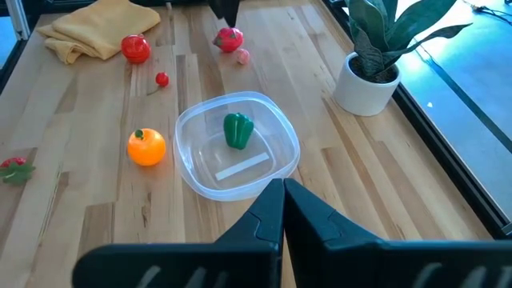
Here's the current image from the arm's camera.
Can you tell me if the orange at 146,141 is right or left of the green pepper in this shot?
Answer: left
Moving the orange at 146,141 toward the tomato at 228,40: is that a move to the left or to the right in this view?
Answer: right
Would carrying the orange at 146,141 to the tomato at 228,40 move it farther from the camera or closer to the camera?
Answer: farther
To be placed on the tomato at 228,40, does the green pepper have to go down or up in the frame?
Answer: up
